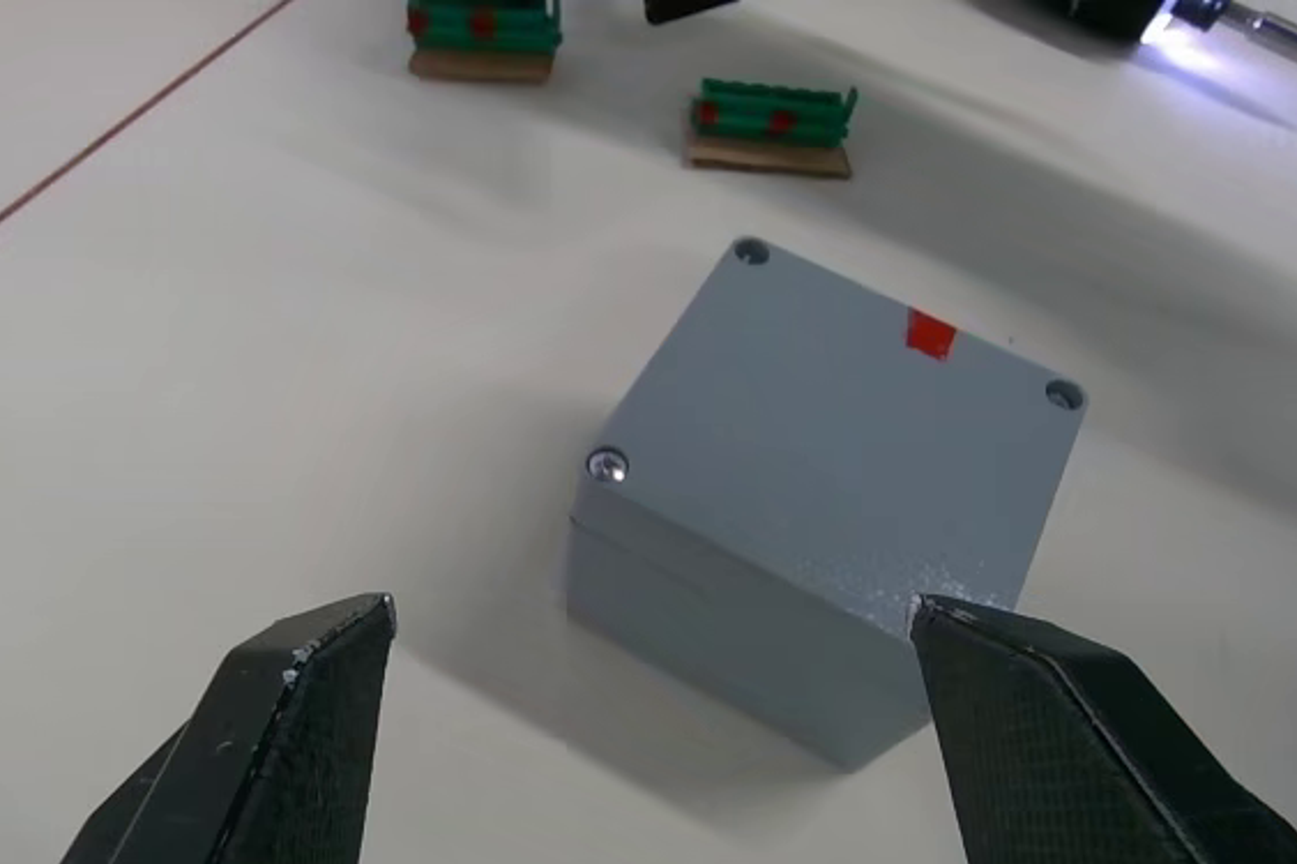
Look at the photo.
- For the grey box located at (x=800, y=471), the stationary target, which direction must the small bright screw be moved horizontally in the image?
Options: left | right
- right
- Assess: is the grey box located at (x=800, y=471) narrow enough for a finger spread of 4.6 cm?
Options: No | Yes
- No
